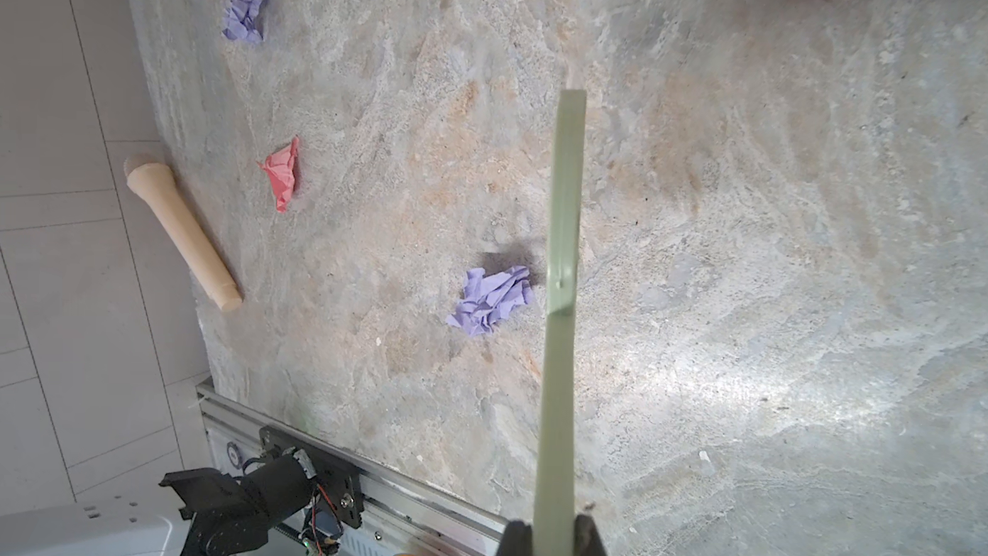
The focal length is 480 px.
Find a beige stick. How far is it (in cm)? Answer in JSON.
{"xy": [147, 172], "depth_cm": 61.2}
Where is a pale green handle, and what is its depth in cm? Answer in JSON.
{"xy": [555, 483], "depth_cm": 8.9}
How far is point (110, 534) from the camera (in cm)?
40.5
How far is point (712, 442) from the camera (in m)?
0.28
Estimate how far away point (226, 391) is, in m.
0.69
